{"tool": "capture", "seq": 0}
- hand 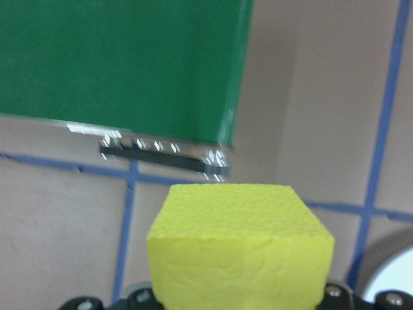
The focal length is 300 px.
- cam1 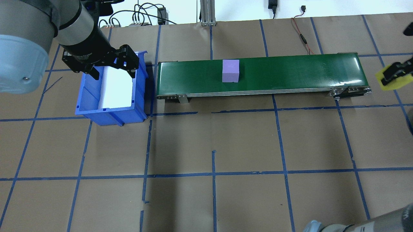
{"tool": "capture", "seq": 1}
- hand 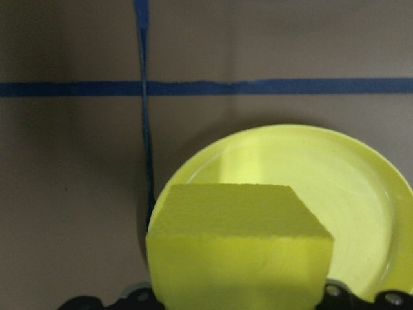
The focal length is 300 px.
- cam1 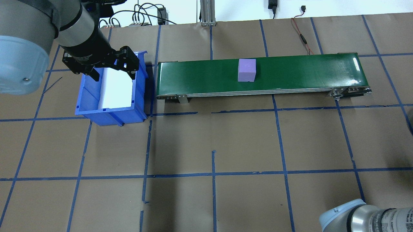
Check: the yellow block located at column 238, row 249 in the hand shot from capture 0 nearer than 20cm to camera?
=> Yes
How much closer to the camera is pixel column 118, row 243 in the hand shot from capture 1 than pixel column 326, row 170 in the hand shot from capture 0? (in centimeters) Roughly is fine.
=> 6cm
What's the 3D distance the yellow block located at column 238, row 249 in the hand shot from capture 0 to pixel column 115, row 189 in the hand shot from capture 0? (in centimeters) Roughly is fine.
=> 24cm
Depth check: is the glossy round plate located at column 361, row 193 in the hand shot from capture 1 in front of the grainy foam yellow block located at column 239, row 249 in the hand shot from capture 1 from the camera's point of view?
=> No
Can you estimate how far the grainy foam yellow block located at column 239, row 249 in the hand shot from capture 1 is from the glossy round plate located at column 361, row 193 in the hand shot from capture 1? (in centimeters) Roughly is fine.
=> 14cm
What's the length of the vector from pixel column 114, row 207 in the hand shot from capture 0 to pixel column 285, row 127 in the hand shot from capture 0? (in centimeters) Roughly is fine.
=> 20cm
